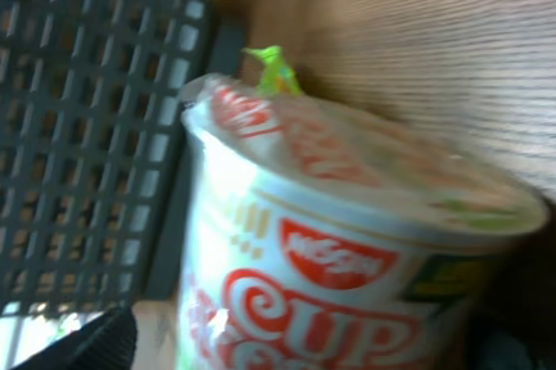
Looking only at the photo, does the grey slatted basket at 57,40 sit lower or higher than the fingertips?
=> higher
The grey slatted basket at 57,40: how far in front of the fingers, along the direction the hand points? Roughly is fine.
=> 11 in
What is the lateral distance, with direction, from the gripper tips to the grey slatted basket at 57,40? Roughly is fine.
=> left 8 in
